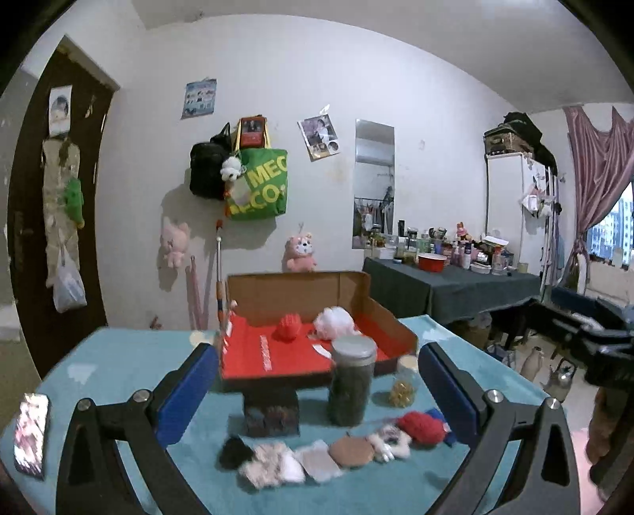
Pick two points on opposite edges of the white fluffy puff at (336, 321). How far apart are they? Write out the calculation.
Real size ≈ 9.0 cm
Edge pixels: (313, 327), (352, 318)
Apparent size = √((352 - 313)² + (327 - 318)²) = 40 px
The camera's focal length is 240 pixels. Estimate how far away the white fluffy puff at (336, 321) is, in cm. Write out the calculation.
Depth = focal length · real size / apparent size = 240 · 9.0 / 40 = 54.0 cm
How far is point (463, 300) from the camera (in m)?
0.991
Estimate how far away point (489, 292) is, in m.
1.044
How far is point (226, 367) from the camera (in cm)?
37.3
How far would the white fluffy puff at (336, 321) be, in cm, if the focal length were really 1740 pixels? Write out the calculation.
Depth = focal length · real size / apparent size = 1740 · 9.0 / 40 = 391.5 cm
